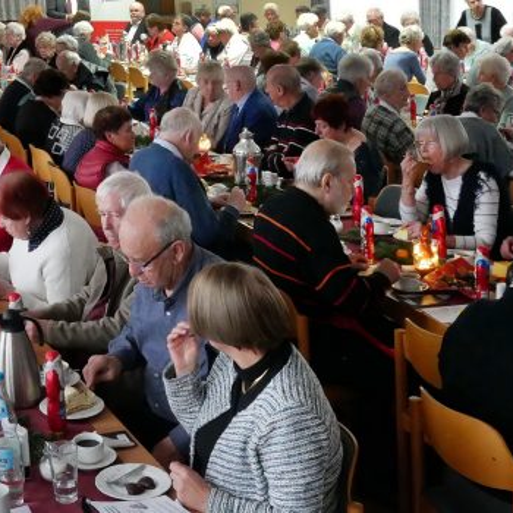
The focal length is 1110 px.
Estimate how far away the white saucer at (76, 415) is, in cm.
352.0
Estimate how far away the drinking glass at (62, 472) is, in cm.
294.7
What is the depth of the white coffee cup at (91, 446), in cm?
317.2
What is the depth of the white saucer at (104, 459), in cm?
315.8
